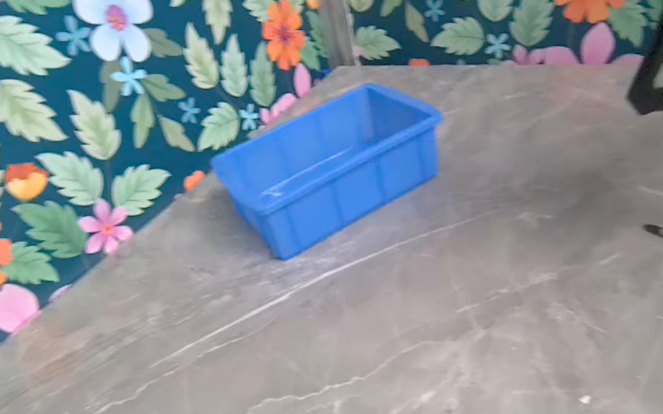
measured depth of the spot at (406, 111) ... 523 millimeters
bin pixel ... (349, 204)
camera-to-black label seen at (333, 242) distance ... No black label visible
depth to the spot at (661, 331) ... 312 millimeters
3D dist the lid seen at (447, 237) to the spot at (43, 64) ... Not found
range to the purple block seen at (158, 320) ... No purple block visible
